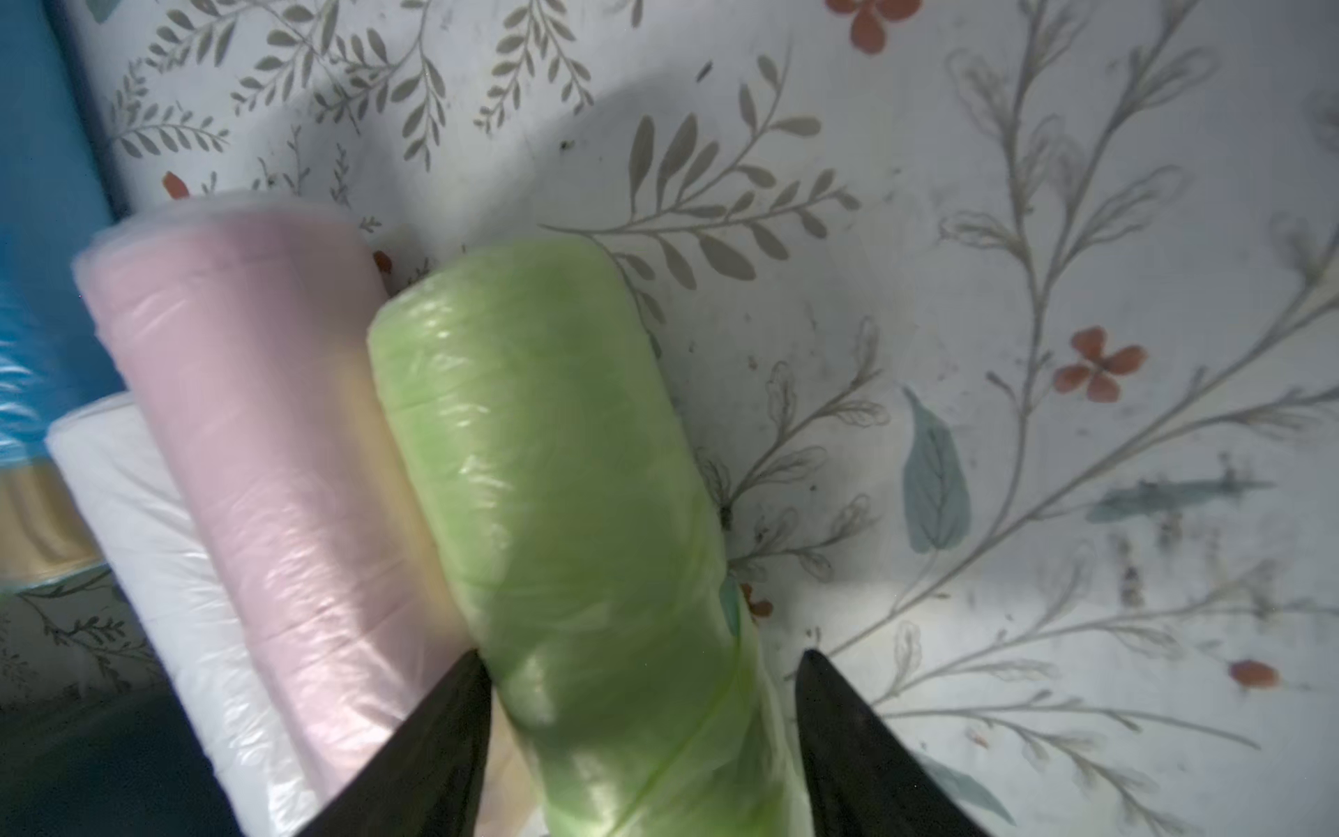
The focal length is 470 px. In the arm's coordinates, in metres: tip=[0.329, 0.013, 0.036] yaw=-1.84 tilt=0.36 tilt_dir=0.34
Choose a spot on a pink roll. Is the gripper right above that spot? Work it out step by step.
Pink roll: at (234, 294)
Where the gripper would land: (674, 600)
Offset right in the picture: about -0.072 m
Offset up in the picture: about 0.070 m
Picture right, in the arm's axes = (cos(yaw), sin(yaw)) = (cos(-1.84), sin(-1.84)) = (-0.266, -0.964)
Picture up, in the arm's axes = (-sin(yaw), cos(yaw)) = (0.964, -0.266)
Move = offset right * picture right + offset up * picture up = -0.072 * (-0.266, -0.964) + 0.070 * (0.964, -0.266) = (0.087, 0.051) m
New position = tip + move = (0.329, 0.013) + (0.087, 0.051) = (0.416, 0.064) m
Distance to move = sqrt(0.087^2 + 0.051^2) = 0.101 m
Lined up (within 0.02 m)? 0.101 >= 0.02, so no
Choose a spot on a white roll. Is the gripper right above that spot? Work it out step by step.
White roll: at (104, 451)
Where the gripper would land: (674, 600)
Offset right in the picture: about -0.119 m
Offset up in the picture: about 0.040 m
Picture right, in the arm's axes = (cos(yaw), sin(yaw)) = (cos(-1.84), sin(-1.84)) = (-0.266, -0.964)
Picture up, in the arm's axes = (-sin(yaw), cos(yaw)) = (0.964, -0.266)
Move = offset right * picture right + offset up * picture up = -0.119 * (-0.266, -0.964) + 0.040 * (0.964, -0.266) = (0.070, 0.104) m
New position = tip + move = (0.329, 0.013) + (0.070, 0.104) = (0.399, 0.117) m
Distance to move = sqrt(0.070^2 + 0.104^2) = 0.125 m
Lined up (within 0.02 m)? 0.125 >= 0.02, so no
